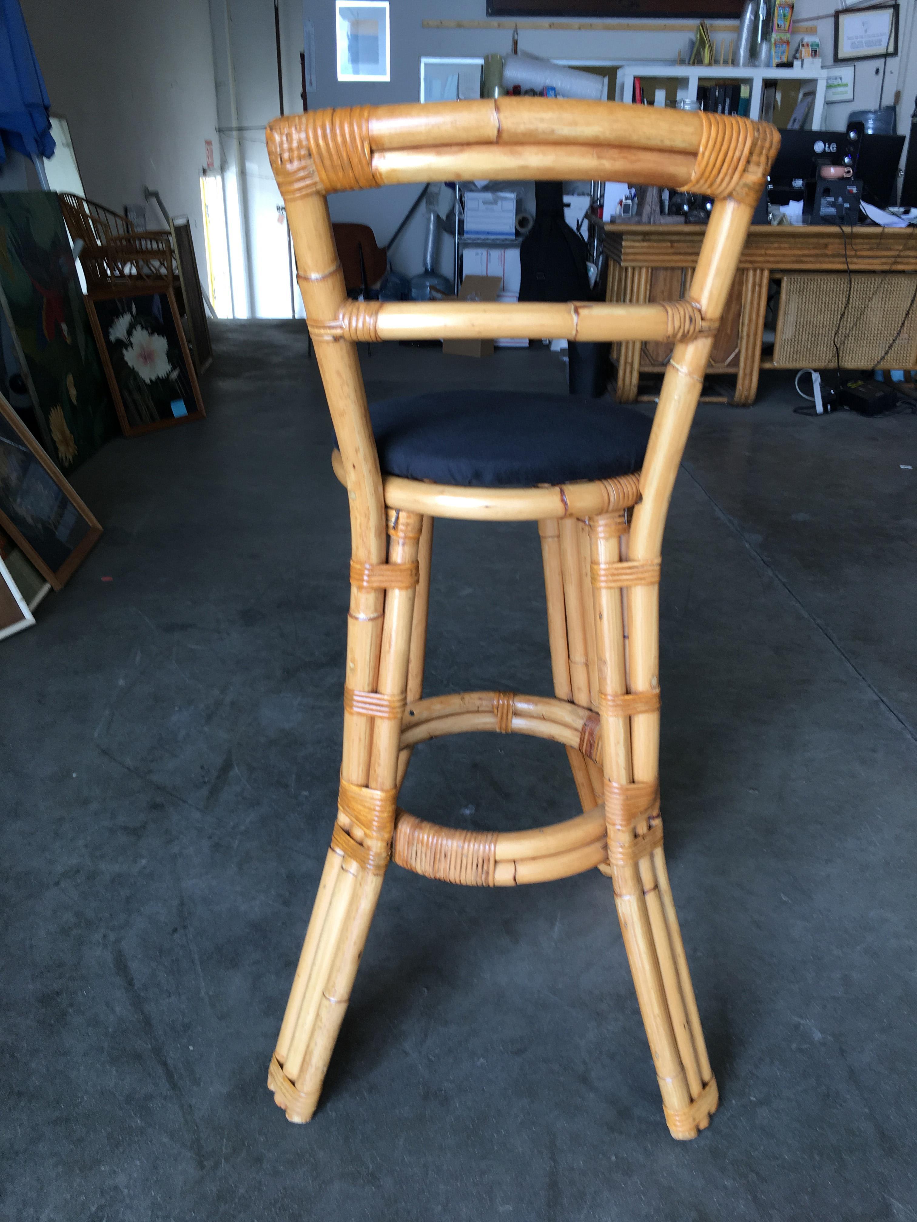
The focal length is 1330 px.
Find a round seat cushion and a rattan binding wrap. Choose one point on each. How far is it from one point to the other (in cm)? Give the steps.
Round seat cushion: pixel (506, 439), depth ≈ 165.0 cm
Rattan binding wrap: pixel (444, 852), depth ≈ 172.5 cm
Offset across the image ≈ 53.0 cm
Depth offset = 172.5 − 165.0 = 7.5 cm
Total distance = √(offset across the image² + depth offset²) = √(53.0² + 7.5²) = 53.5 cm
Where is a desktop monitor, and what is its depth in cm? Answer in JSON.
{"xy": [838, 153], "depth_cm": 459.1}
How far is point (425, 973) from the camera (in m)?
1.946
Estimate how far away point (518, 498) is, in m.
1.602
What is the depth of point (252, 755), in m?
2.333
